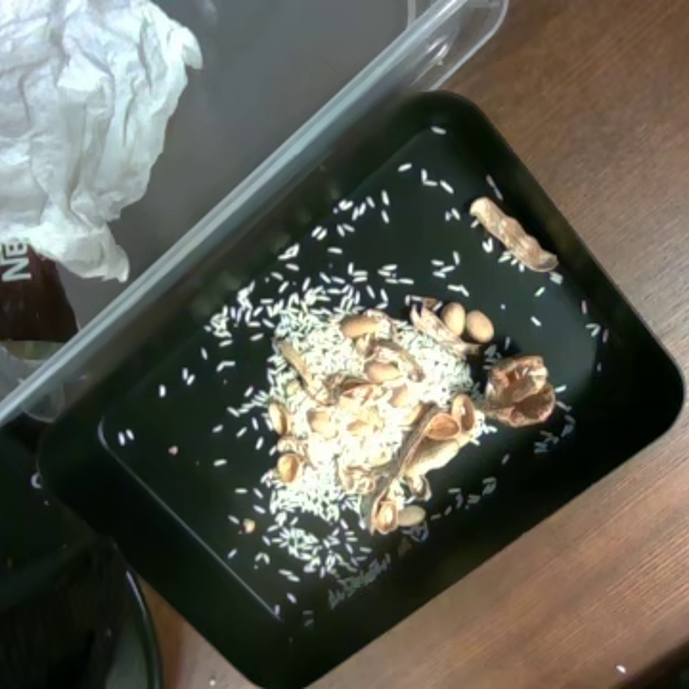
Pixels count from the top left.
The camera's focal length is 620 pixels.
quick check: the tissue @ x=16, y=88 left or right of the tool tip My answer: left.
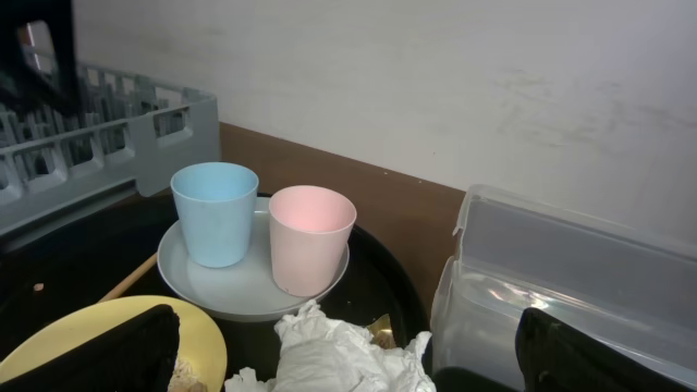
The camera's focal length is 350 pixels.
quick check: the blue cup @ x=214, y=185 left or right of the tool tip My answer: left.
